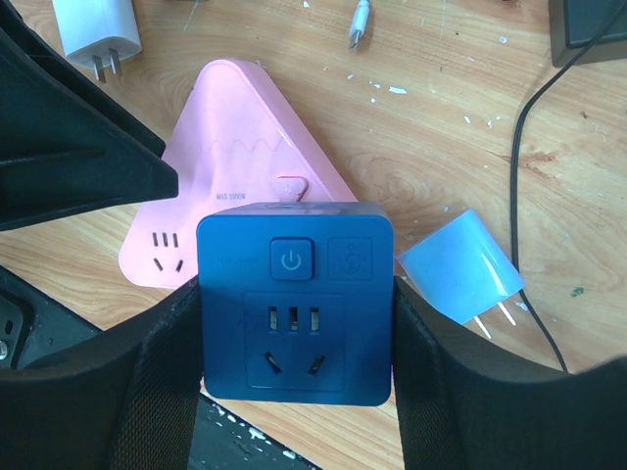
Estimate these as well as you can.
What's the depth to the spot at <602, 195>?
approx. 19.3 cm

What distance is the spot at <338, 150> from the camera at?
approx. 22.8 cm

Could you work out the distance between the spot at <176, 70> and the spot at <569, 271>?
approx. 24.2 cm

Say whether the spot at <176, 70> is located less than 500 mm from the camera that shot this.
yes

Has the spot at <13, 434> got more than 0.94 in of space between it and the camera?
yes

